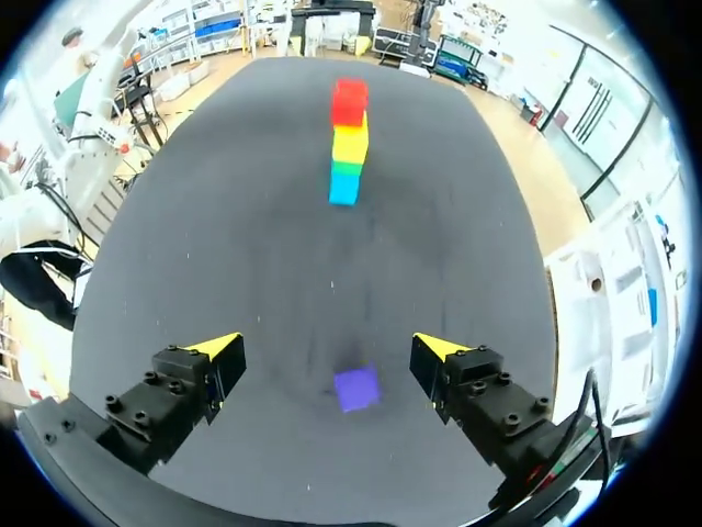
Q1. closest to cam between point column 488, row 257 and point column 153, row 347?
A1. point column 153, row 347

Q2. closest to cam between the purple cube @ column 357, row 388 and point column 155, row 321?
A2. the purple cube @ column 357, row 388

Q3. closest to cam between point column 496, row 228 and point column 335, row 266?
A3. point column 335, row 266

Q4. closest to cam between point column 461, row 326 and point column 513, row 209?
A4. point column 461, row 326

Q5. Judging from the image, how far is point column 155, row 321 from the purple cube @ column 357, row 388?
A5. approx. 21.3 cm

